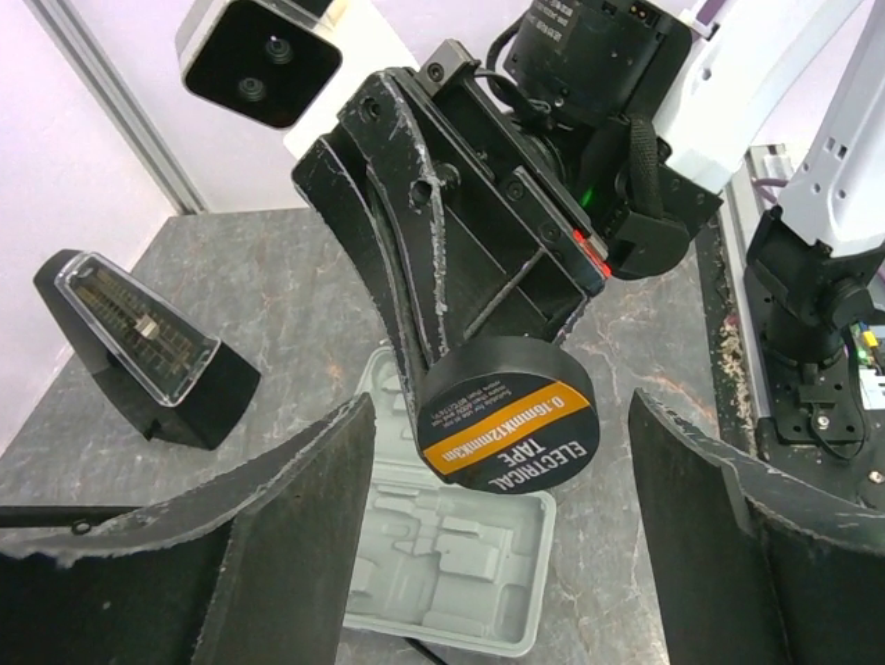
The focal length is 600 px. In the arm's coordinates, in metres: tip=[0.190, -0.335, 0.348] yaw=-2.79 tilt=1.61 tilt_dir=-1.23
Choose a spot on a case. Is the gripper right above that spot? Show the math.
Case: pixel (454, 547)
Going straight down, the gripper lands at: (502, 408)
Offset right in the picture ~ -0.100 m
Offset up in the picture ~ 0.095 m, after correcting for the viewing angle (in raw pixels, the point is below the landing spot)
Picture right, in the arm's axes = (cos(yaw), sin(yaw)) = (cos(-2.79), sin(-2.79)) = (-0.939, -0.344)
Picture up, in the arm's axes = (-sin(yaw), cos(yaw)) = (0.344, -0.939)
Move = offset right * picture right + offset up * picture up = -0.100 * (-0.939, -0.344) + 0.095 * (0.344, -0.939) = (0.127, -0.055) m
Goal = tip + move = (0.190, -0.335) + (0.127, -0.055) = (0.317, -0.390) m
Length of the move = sqrt(0.127**2 + (-0.055)**2) = 0.138 m
Lined up (within 0.02 m)? 0.138 >= 0.02, so no
